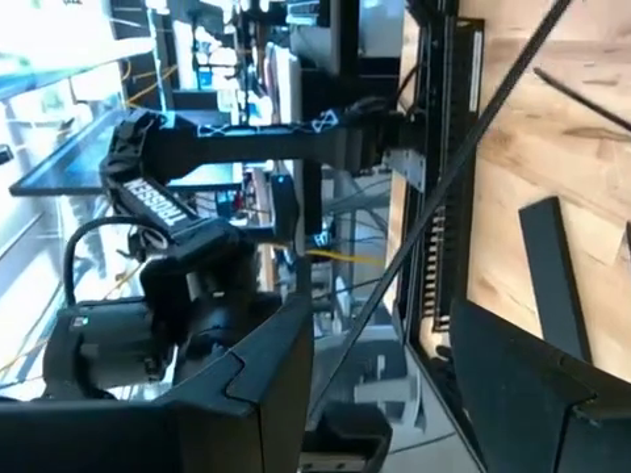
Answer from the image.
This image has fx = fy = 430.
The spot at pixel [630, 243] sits 12 inches from the camera.
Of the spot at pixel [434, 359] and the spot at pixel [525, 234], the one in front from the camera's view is the spot at pixel [525, 234].
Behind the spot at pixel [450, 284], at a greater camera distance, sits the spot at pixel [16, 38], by 116 inches.
